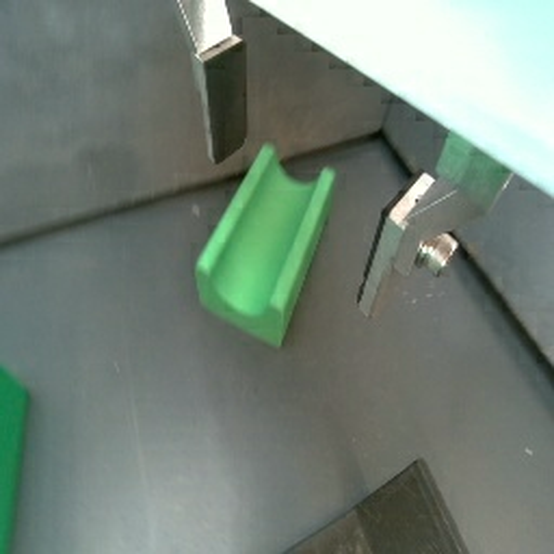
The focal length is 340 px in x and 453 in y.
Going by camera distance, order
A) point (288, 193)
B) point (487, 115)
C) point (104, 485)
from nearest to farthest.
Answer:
point (487, 115) → point (104, 485) → point (288, 193)

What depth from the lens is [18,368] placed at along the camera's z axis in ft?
0.683

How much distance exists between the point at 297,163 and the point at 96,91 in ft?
0.541

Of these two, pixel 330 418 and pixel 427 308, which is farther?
pixel 427 308

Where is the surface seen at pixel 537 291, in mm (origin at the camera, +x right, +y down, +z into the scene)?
(178, 6, 223)

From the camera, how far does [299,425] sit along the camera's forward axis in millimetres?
200

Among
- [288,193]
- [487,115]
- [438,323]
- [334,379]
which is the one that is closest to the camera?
[487,115]

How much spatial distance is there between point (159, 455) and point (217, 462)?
0.108 feet

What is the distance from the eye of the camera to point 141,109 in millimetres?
257

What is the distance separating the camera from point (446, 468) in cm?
19.2

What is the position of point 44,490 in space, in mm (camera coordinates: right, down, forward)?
(-120, 84, 179)

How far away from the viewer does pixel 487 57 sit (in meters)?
0.061

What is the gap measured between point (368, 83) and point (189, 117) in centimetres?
16.4

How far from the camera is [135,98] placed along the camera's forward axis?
0.255 metres

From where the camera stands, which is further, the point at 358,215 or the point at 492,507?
the point at 358,215

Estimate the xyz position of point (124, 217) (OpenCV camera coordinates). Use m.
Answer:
(-0.116, -0.037, 0.268)

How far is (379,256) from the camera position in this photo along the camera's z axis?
0.375 ft

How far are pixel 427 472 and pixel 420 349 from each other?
83 mm

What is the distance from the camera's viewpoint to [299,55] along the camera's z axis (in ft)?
0.935

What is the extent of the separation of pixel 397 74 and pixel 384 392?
0.169 m

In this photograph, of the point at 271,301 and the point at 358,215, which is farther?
the point at 358,215

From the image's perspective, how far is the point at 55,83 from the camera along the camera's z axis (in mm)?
239
